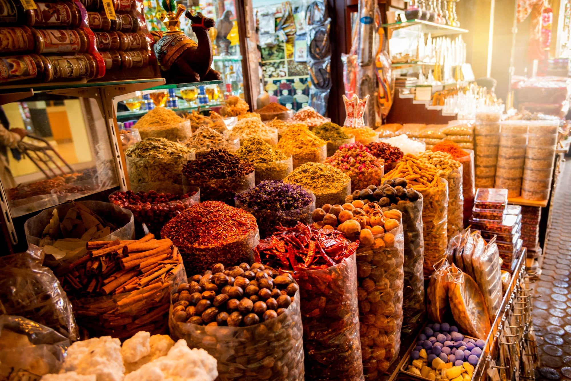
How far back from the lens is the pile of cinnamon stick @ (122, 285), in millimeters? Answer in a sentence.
It's 851 millimeters away.
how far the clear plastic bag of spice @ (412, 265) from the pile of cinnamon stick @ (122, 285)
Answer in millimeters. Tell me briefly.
Roughly 660 millimeters in a straight line.
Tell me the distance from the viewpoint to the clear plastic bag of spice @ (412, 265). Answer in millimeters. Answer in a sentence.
It's roughly 1177 millimeters from the lens.
